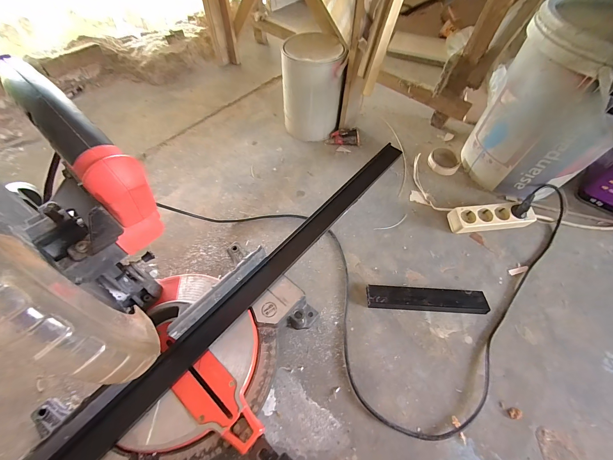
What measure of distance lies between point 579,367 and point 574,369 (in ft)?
0.047

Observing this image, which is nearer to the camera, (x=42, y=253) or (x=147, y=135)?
(x=42, y=253)

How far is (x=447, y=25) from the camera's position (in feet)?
3.928

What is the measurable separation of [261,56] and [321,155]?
601mm

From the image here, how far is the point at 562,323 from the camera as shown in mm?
558

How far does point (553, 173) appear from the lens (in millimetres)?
652

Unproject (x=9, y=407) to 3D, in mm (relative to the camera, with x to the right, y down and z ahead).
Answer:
(-511, 305, 461)

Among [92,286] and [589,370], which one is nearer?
[92,286]

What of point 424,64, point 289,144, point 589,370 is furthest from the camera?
point 424,64

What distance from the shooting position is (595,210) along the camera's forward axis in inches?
28.35

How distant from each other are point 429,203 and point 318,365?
1.635ft

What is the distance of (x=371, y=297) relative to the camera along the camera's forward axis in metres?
0.566

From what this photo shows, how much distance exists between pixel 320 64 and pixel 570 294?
0.779 m

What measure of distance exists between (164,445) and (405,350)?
0.429 metres

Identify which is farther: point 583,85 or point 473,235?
point 473,235

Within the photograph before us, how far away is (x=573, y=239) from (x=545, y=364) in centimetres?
35.0

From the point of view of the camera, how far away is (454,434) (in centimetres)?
45.5

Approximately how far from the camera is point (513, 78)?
0.602 metres

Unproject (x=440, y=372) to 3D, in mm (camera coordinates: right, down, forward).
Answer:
(253, 270, 507)

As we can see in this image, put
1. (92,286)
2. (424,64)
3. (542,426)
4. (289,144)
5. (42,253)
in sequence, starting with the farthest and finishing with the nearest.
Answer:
(424,64) → (289,144) → (542,426) → (92,286) → (42,253)

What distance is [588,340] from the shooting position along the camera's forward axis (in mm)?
541

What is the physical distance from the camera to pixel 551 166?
2.076ft

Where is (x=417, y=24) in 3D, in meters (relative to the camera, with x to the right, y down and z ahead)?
(0.573, -1.062, 1.383)
